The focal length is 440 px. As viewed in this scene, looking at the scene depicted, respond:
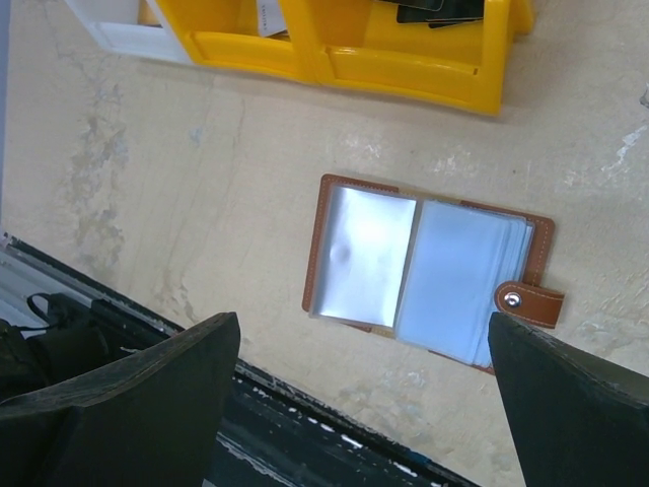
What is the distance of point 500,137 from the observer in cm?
26.1

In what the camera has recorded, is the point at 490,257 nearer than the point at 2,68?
Yes

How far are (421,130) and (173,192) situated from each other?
0.812 ft

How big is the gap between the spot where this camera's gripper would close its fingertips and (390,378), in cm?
18.6

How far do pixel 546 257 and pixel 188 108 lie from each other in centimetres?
32.5

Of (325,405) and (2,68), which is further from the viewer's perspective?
(2,68)

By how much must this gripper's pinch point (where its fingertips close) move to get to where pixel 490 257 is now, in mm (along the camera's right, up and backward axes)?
(87, 20, -108)

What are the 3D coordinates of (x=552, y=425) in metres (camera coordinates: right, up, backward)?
(0.051, -0.041, -0.093)

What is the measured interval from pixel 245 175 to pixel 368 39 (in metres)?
0.15

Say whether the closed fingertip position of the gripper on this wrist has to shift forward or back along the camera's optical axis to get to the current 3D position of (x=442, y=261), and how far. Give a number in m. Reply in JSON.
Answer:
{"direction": "forward", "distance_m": 0.122}

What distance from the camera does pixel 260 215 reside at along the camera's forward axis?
1.217ft

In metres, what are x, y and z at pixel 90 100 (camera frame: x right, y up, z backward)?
(-0.244, 0.150, -0.487)

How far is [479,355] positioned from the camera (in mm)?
268

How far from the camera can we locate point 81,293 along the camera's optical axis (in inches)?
20.49

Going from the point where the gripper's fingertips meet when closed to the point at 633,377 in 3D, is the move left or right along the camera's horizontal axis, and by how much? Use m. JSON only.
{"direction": "right", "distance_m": 0.050}

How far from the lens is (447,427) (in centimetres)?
29.4

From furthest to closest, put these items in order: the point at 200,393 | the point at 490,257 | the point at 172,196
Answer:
the point at 172,196
the point at 490,257
the point at 200,393

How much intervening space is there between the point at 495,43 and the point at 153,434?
208mm

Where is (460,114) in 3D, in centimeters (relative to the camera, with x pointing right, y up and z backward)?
(8.7, 8.2, -27.4)

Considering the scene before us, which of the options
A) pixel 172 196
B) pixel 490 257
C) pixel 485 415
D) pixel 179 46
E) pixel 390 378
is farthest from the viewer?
pixel 172 196

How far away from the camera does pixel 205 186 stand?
40.3cm

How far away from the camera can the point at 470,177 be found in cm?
27.3

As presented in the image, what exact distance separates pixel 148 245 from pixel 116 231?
5.2cm

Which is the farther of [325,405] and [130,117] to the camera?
[130,117]

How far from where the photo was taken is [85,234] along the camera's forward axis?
0.51 metres

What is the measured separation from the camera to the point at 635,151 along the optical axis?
22.3 cm

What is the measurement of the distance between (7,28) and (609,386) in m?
0.74
